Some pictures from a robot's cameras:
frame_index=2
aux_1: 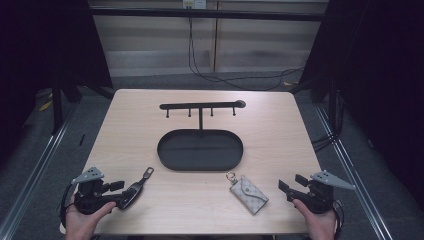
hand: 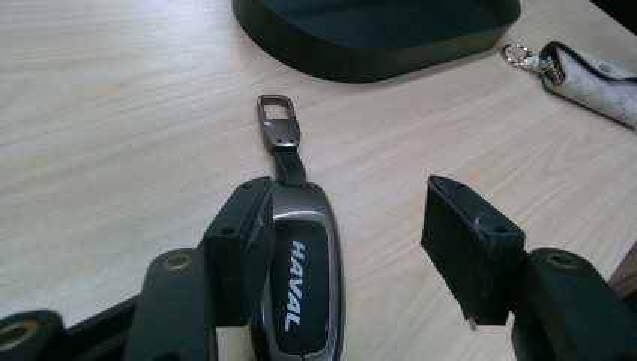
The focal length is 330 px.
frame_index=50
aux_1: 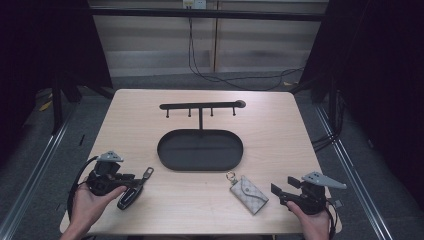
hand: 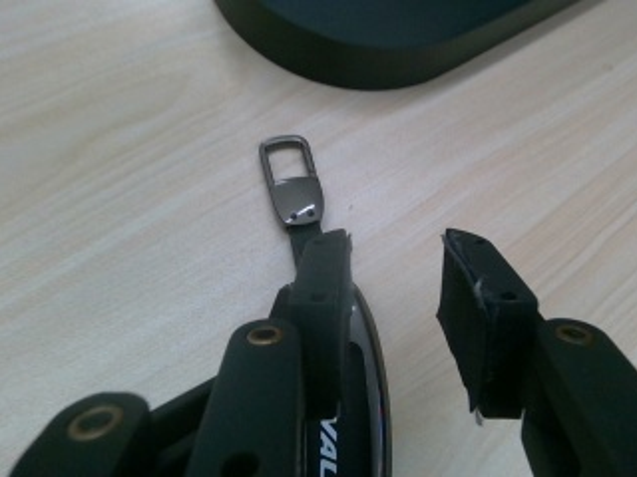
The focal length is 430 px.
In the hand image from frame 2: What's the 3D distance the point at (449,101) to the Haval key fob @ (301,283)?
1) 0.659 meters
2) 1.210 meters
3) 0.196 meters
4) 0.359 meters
3
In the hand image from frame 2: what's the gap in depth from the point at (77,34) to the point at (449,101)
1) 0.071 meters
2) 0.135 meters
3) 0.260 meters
1
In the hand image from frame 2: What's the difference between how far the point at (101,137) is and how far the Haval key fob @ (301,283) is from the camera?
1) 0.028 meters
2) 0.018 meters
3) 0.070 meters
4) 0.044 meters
1
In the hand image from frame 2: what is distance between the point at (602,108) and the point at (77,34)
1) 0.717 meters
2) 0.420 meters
2
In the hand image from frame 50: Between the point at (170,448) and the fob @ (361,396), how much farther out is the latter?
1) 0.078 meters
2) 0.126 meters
1
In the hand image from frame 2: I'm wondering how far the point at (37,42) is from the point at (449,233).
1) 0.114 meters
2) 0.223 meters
2
